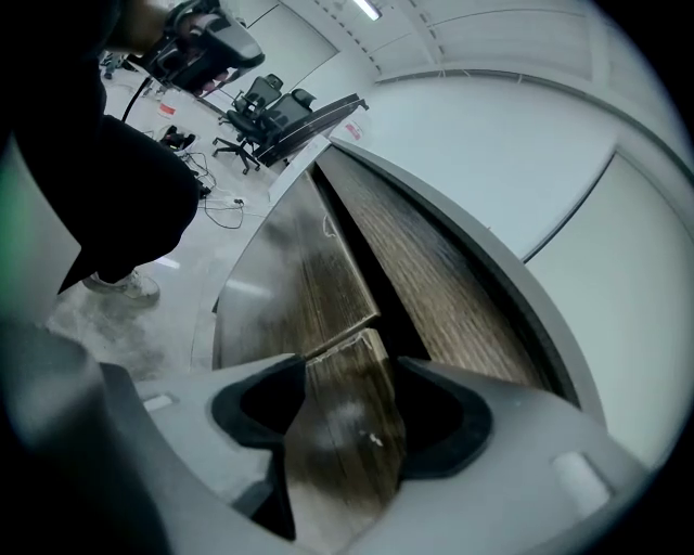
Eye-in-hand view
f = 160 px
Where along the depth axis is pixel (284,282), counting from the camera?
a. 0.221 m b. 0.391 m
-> a.
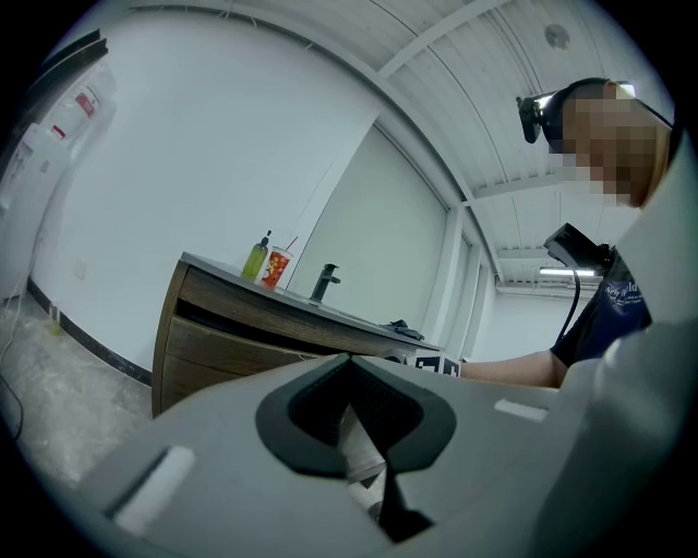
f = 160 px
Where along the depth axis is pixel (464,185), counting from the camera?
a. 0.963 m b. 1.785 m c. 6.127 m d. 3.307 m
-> b.
